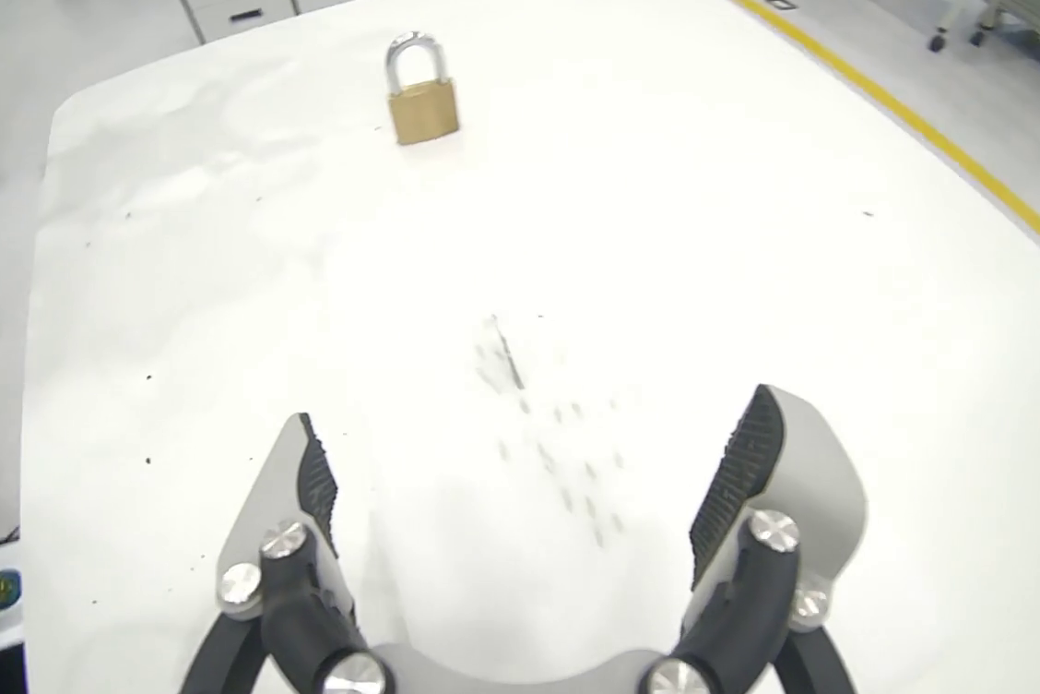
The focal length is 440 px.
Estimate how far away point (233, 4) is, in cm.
140.0
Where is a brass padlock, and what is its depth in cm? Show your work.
Location: (426, 107)
Edges: (389, 93), (449, 79)
Apparent size = √((449 - 389)² + (93 - 79)²) = 62 px
True size ≈ 3.9 cm
Depth = focal length × true size / apparent size = 440 × 3.9 / 62 = 27.7 cm
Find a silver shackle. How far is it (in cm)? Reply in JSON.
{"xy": [409, 39], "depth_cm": 25.8}
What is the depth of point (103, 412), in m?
0.22
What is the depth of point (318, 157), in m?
0.30
